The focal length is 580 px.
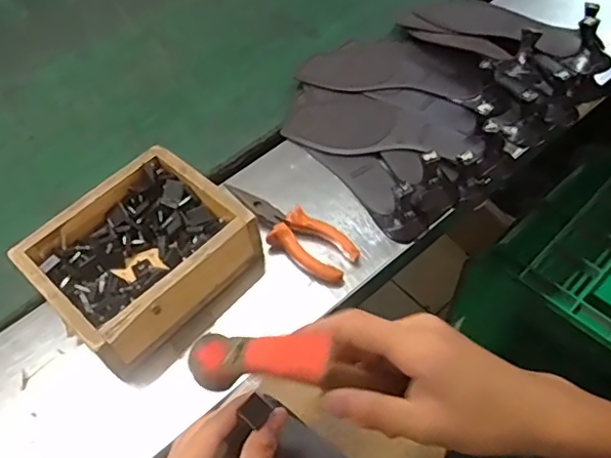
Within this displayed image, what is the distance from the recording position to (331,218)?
0.604 metres

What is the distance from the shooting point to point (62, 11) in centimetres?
86.1

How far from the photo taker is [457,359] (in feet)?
1.023

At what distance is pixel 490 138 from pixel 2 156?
0.564 meters

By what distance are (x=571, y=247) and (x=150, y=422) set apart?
2.054ft

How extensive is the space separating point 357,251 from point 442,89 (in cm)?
24.4

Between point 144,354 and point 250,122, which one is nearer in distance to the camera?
point 144,354

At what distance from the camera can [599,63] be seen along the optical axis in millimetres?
617

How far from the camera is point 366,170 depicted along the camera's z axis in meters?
0.629

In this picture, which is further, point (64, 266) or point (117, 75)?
point (117, 75)

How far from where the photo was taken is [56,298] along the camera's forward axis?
496mm

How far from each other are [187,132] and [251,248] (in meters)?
0.232

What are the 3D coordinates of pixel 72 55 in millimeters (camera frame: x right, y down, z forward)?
(-316, -235, 789)

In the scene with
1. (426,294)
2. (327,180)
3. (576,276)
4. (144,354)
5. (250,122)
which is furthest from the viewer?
(426,294)

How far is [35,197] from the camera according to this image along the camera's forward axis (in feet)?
2.241

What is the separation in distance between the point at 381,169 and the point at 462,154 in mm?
87

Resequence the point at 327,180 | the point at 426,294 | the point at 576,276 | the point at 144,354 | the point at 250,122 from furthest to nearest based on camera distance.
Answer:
the point at 426,294, the point at 576,276, the point at 250,122, the point at 327,180, the point at 144,354

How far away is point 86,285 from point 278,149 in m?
0.255

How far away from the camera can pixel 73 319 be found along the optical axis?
0.482 metres

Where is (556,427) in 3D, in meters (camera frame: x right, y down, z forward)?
(0.136, 0.108, 0.316)

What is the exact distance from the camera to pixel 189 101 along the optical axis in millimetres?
740

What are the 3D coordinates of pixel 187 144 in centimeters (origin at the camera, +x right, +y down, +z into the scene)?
(-14.4, -10.2, 70.6)

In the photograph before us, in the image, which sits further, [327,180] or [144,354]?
[327,180]
